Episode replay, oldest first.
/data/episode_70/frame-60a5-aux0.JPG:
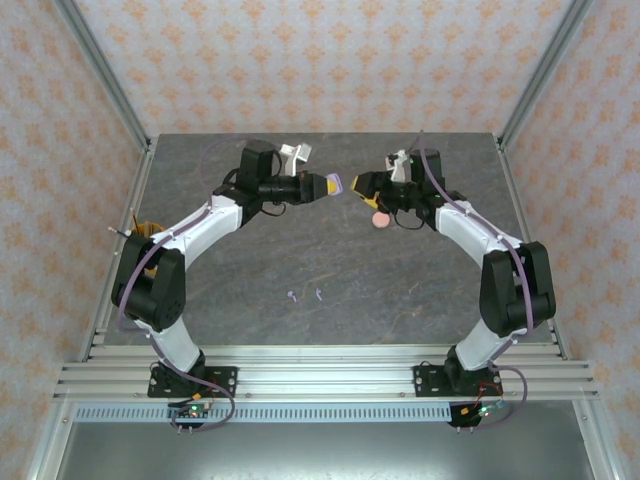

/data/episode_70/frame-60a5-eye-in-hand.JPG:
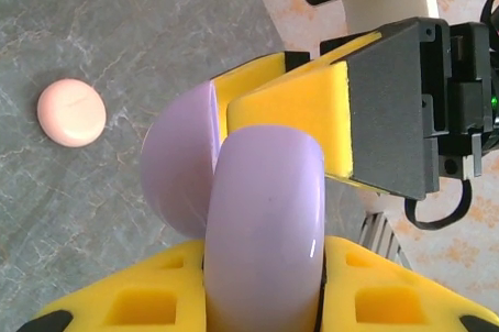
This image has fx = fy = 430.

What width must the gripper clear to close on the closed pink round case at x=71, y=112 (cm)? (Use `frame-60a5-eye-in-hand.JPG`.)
4.7

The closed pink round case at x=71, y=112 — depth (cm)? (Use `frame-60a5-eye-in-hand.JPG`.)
30.0

